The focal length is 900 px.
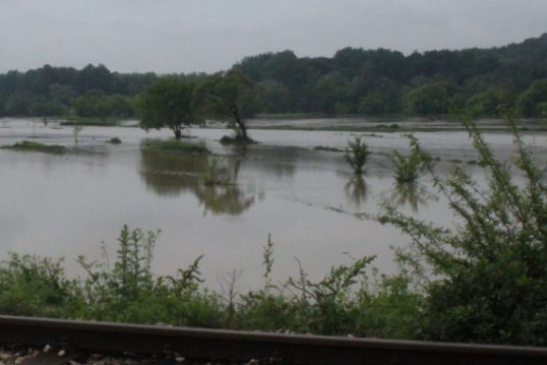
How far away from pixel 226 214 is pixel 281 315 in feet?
42.0

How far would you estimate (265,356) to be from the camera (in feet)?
19.9

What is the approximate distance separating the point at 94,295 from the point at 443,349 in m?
4.52

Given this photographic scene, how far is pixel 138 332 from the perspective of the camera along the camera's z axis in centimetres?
630

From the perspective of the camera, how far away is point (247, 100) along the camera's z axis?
206 feet

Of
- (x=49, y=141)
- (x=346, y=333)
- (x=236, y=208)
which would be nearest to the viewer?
(x=346, y=333)

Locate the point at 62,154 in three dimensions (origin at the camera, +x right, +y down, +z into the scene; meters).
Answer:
(-10.64, -1.42, 44.80)

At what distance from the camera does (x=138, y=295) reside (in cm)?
856

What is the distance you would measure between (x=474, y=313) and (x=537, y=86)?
1384cm

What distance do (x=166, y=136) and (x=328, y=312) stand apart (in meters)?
58.8

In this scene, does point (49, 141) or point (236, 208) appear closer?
point (236, 208)

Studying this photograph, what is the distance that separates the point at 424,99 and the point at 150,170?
3683 centimetres

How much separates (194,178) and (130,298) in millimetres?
22531

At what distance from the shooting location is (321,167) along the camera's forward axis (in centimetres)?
3634

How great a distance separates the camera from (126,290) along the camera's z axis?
29.7 feet

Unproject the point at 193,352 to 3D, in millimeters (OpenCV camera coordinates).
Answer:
(-549, 1160, 6201)

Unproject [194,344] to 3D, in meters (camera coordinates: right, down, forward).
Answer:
(-0.54, 1.11, 6.21)

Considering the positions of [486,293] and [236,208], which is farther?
[236,208]

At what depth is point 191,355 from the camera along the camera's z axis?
20.3 feet

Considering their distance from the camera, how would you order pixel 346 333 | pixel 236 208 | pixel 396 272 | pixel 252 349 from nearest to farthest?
pixel 252 349, pixel 346 333, pixel 396 272, pixel 236 208

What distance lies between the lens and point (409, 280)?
864 cm

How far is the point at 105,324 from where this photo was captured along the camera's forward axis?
20.7 ft

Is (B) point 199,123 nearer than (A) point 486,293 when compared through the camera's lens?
No
